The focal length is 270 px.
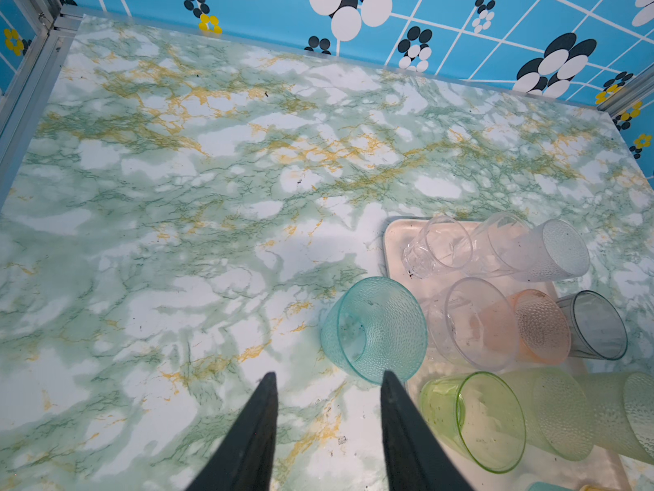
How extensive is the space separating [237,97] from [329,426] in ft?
1.407

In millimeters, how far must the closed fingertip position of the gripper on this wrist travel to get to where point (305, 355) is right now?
231

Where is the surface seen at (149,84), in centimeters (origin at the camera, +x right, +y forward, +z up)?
(-25.5, 38.2, 21.8)

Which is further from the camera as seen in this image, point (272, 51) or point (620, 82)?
point (620, 82)

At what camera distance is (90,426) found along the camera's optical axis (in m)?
0.255

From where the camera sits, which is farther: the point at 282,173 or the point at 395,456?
the point at 282,173

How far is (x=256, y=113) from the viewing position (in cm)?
41.0

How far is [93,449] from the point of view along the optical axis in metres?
0.251

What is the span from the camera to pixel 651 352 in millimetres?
433

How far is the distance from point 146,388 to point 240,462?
0.274 metres

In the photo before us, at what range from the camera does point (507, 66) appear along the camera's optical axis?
580 millimetres

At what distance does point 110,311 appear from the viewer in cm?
28.5

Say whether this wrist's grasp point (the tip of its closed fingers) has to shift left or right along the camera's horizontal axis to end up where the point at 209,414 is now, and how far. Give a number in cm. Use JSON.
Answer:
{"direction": "left", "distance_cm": 11.4}

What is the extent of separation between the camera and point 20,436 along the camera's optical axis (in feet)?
0.797

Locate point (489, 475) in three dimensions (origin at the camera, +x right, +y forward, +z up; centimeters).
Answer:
(17.8, 31.8, -23.6)

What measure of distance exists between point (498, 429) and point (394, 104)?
46.2cm

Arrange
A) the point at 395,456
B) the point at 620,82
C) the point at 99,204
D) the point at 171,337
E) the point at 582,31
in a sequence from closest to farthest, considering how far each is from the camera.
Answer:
the point at 395,456
the point at 171,337
the point at 99,204
the point at 582,31
the point at 620,82

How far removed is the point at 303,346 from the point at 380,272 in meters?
0.134

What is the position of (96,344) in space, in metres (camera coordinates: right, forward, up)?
(-0.224, 0.274, -0.089)

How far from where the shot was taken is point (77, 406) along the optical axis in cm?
25.7

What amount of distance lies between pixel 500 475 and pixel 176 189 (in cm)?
49.0

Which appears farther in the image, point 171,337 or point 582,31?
point 582,31

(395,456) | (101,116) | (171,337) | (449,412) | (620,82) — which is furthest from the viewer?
(620,82)

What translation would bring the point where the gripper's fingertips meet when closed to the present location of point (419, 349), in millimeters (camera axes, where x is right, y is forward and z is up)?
(77, 135, -34)

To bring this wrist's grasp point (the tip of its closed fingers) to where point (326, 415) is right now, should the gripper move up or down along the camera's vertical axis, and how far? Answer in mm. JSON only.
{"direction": "down", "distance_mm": 122}

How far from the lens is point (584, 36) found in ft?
1.746

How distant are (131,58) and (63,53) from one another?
0.089 metres
